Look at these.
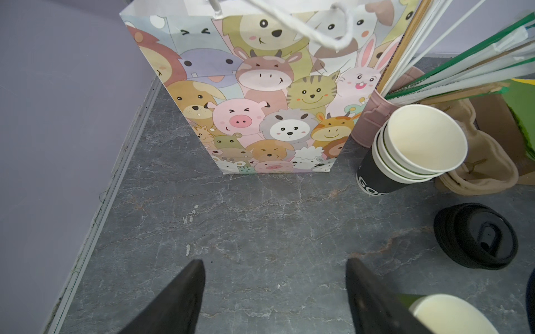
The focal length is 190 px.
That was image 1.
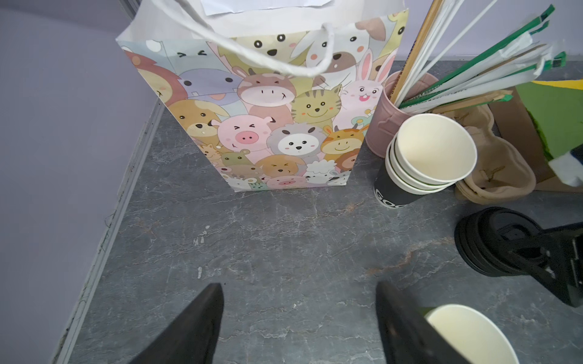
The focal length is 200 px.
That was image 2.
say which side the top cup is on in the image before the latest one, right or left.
right
